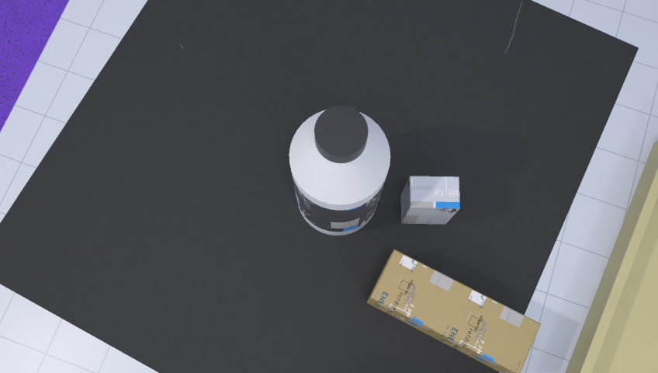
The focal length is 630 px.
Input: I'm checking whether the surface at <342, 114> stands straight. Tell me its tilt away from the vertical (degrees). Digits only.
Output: 90
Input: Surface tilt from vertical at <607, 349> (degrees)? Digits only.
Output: 90
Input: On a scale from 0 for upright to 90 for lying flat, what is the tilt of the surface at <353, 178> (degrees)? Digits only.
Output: 32
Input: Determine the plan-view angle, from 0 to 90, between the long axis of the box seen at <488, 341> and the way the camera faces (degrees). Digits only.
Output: 63
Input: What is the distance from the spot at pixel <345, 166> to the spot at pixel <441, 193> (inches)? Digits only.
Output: 4
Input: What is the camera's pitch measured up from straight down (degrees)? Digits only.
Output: 15
